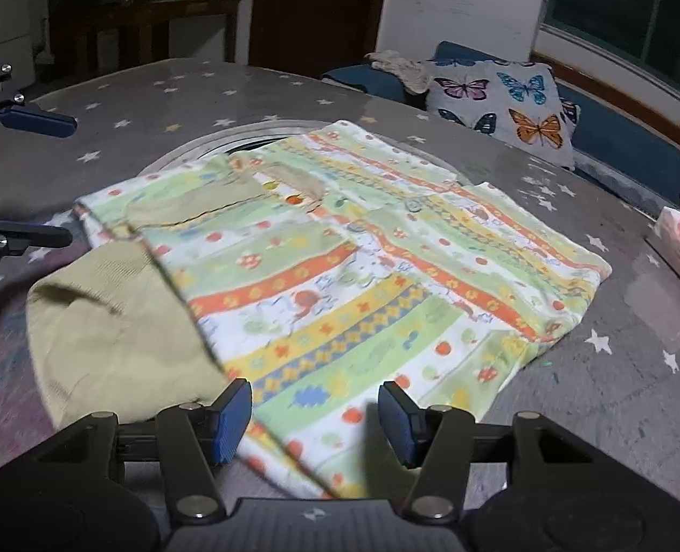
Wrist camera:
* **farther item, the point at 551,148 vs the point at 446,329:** the point at 551,148
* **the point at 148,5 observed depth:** 155 cm
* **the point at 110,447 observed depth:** 7 cm
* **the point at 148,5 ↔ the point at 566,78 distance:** 219 cm
